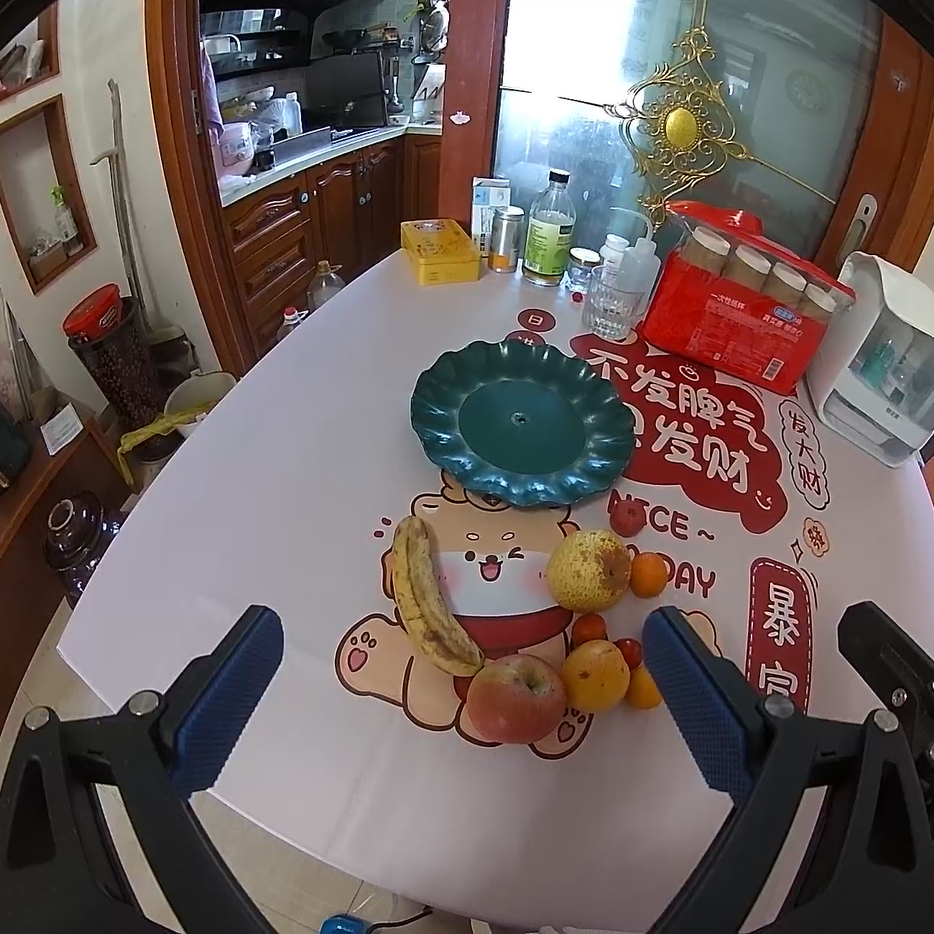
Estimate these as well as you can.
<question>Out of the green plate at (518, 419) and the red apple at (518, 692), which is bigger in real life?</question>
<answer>The green plate</answer>
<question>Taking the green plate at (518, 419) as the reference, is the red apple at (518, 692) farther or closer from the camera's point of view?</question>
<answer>Closer</answer>
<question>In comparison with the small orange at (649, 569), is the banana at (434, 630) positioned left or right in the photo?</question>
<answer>Left</answer>
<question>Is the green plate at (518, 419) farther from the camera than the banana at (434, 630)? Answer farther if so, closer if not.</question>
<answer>Farther</answer>
